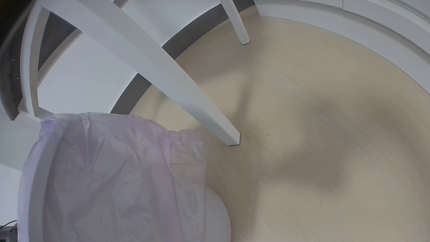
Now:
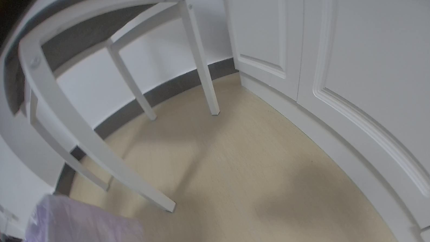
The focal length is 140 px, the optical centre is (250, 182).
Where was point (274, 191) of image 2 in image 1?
[354, 95]
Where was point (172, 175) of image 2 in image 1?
[222, 108]
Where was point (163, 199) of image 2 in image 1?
[227, 125]
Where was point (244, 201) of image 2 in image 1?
[326, 109]
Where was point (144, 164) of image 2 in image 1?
[181, 113]
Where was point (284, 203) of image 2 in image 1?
[369, 106]
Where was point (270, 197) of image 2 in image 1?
[352, 102]
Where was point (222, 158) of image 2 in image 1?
[279, 75]
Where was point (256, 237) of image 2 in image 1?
[354, 146]
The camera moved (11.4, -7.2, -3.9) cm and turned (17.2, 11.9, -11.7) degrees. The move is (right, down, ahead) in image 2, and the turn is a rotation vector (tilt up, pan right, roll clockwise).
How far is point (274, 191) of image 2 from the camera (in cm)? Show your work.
Same point in image 1: (354, 95)
Lens distortion: too large to triangulate
Depth ≈ 30.6 cm
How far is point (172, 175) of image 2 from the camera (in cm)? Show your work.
Same point in image 1: (222, 108)
Lens distortion: too large to triangulate
Depth ≈ 35.2 cm
